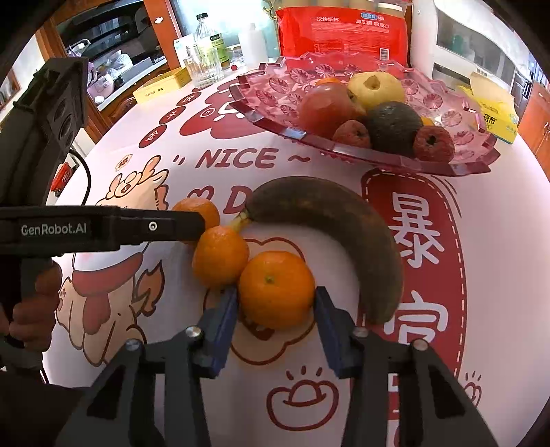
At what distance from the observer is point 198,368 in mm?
62

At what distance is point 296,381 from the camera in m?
0.108

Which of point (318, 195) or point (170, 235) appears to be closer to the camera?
point (170, 235)

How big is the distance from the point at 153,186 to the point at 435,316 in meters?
0.303

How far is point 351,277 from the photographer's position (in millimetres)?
135

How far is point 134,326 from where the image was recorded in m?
0.137

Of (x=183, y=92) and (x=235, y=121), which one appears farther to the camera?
(x=183, y=92)

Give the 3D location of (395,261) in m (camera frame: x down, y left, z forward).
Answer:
(0.015, -0.071, 0.110)

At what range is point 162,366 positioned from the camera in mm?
61

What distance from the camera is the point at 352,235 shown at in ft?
0.407

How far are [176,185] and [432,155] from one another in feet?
0.774

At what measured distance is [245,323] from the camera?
0.131 meters

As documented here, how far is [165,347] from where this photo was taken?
69 mm

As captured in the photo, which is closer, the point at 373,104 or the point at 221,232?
the point at 221,232

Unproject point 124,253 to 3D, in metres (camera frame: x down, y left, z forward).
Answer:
(0.017, 0.156, 0.175)

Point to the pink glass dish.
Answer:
[292,132]

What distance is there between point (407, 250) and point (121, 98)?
1.637 meters

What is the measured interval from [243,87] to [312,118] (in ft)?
0.249

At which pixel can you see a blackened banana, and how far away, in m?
[344,220], 0.128 m
